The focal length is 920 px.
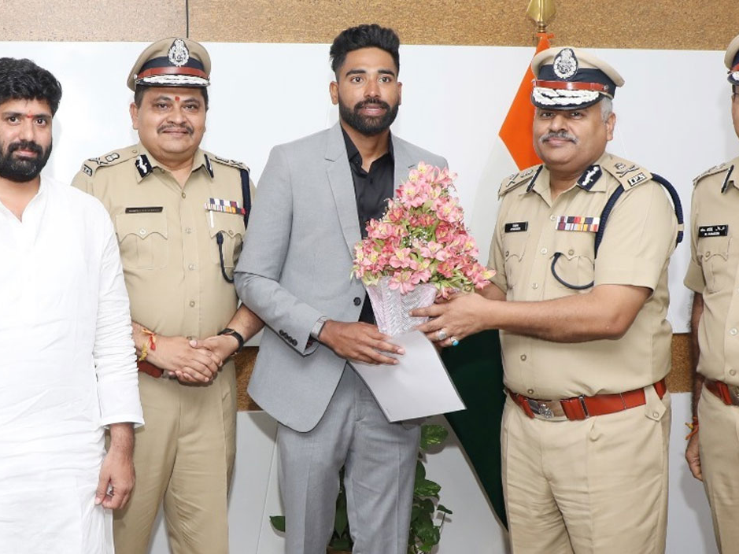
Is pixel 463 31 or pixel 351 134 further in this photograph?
pixel 463 31

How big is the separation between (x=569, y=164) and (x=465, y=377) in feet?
3.47

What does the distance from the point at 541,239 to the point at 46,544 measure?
5.39 feet

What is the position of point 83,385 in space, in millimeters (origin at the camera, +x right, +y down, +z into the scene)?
(-773, 296, 2531)

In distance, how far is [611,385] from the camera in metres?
2.70

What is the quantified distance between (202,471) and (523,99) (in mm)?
1949

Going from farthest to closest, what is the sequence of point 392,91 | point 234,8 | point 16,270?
point 234,8 → point 392,91 → point 16,270

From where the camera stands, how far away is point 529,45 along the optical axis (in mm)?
3892

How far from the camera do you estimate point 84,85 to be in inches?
144

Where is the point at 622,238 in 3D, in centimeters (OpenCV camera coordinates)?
(75, -11, 267)

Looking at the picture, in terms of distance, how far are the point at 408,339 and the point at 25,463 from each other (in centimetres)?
104

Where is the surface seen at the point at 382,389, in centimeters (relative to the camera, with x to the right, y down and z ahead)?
(4, 33, 268)

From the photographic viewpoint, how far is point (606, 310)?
2619 millimetres

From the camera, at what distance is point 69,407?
2.48 meters

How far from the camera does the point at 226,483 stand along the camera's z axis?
311 centimetres

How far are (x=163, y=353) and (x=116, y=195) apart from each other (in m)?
0.56

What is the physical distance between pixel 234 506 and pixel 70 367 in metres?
1.52

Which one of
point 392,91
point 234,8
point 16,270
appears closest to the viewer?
point 16,270

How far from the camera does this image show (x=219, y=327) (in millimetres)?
3077

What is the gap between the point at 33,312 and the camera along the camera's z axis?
2418 mm

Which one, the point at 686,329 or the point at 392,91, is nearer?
the point at 392,91

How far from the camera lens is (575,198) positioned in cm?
282

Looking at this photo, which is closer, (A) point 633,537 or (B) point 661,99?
(A) point 633,537
